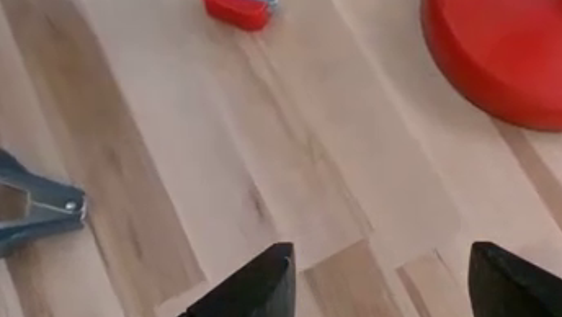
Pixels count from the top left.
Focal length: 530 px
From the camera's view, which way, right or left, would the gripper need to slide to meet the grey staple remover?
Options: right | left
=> left
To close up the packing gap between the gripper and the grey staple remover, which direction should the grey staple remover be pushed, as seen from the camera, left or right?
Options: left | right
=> right
